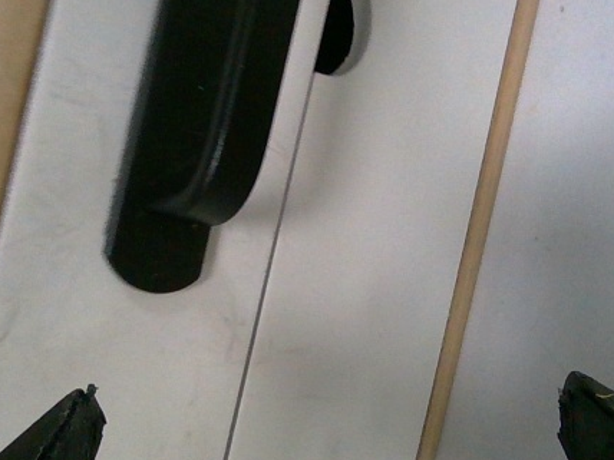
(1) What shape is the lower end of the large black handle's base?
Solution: It is rounded.
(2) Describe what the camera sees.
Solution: The view shows pale, whitish panels running at a slant, with a thin dark gap between two of them and tan strips along the surface. A large black handle is fixed to the panel on the left, and part of another black piece shows at the top. The dark tips of the gripper poke in at the lower left and lower right.
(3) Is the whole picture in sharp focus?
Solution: No, the picture looks somewhat soft, especially toward the left side.
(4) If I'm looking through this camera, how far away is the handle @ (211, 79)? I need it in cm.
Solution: About 13.1 centimetres.
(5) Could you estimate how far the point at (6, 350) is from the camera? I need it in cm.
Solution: About 12.6 centimetres.
